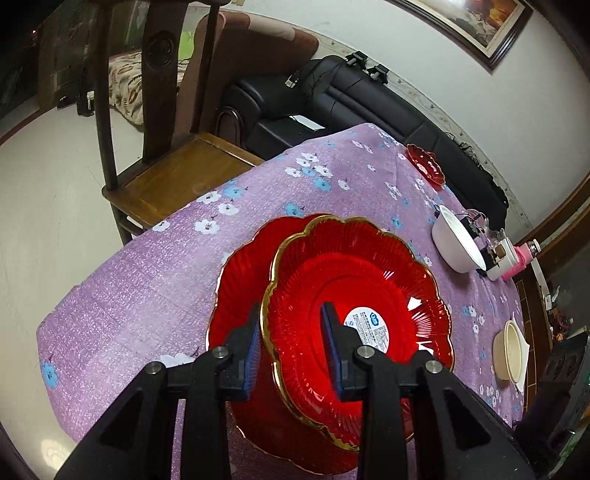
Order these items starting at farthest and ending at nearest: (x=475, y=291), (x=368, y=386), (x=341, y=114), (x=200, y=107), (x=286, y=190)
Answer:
(x=341, y=114), (x=200, y=107), (x=475, y=291), (x=286, y=190), (x=368, y=386)

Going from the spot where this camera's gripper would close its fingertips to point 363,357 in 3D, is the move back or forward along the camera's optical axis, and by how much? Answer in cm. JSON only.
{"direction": "back", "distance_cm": 5.5}

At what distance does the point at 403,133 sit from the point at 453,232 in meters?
1.23

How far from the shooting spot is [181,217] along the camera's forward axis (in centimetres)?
18.1

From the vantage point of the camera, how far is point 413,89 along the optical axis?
1.15m

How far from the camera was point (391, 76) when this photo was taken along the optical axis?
1.17 m

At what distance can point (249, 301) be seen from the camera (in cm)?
13.3

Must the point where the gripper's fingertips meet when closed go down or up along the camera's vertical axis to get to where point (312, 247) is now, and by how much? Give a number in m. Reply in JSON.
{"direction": "up", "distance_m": 0.036}

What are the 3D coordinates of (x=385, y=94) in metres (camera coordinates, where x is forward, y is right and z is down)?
(1.139, 0.593, -1.006)

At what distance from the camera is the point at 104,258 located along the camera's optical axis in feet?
2.44

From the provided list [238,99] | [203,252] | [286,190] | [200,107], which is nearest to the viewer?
[203,252]

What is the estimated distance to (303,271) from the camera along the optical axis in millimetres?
147

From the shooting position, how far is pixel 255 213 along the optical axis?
214 mm

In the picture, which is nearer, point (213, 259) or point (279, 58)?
point (213, 259)

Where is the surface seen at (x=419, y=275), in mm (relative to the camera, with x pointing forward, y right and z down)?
(176, 109, 23)

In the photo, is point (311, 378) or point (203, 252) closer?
point (311, 378)

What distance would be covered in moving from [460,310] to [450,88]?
1636 millimetres

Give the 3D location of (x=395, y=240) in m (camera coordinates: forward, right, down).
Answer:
(0.177, 0.084, -0.007)

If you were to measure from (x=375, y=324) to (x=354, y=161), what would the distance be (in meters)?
0.30

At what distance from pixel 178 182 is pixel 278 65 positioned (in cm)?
114.9

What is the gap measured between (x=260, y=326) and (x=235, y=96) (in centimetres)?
128.3

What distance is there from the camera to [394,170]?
0.46 metres

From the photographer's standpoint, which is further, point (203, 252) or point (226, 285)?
point (203, 252)

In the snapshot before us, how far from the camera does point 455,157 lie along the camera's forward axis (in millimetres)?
1144

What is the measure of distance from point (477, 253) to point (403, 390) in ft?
1.43

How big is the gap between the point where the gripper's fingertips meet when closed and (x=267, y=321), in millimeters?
31

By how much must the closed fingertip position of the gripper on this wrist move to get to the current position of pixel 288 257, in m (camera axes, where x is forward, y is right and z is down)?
(0.001, -0.003, -0.030)
